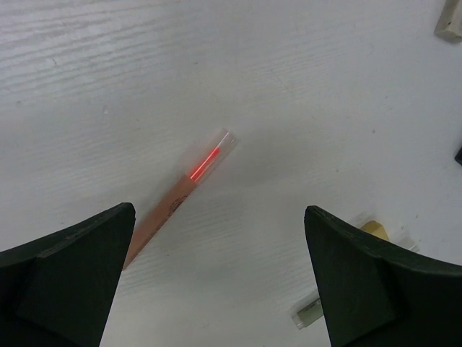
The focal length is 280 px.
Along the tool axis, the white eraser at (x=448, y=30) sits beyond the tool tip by 11.9 cm.
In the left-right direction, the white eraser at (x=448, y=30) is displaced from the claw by 15.7 cm right.
